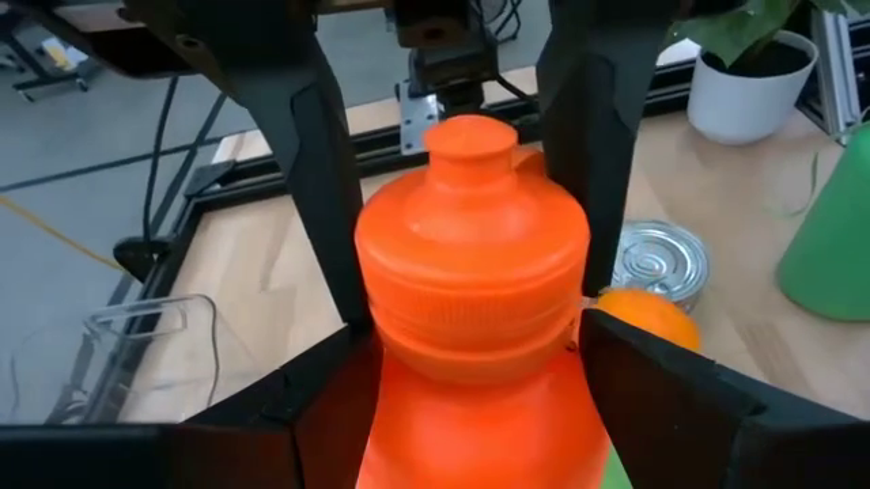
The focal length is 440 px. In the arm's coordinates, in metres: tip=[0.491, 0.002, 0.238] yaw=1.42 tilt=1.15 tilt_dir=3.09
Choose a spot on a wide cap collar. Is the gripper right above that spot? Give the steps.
Wide cap collar: pixel (473, 302)
Where the gripper would land: (478, 325)
Offset right in the picture ~ 0.003 m
Offset up in the picture ~ -0.019 m (as if seen from straight overhead; perspective puts the point's pixel above the landing spot)
Picture right, in the arm's axes = (cos(yaw), sin(yaw)) = (cos(1.42), sin(1.42)) = (0.150, 0.989)
Picture up, in the arm's axes = (-sin(yaw), cos(yaw)) = (-0.989, 0.150)
Move = offset right * picture right + offset up * picture up = 0.003 * (0.150, 0.989) + (-0.019) * (-0.989, 0.150) = (0.019, 0.000) m
New position = tip + move = (0.491, 0.002) + (0.019, 0.000) = (0.510, 0.002) m
Distance to move = sqrt(0.019**2 + 0.000**2) = 0.019 m
Lined up (within 0.02 m)? 0.019 < 0.02, so yes
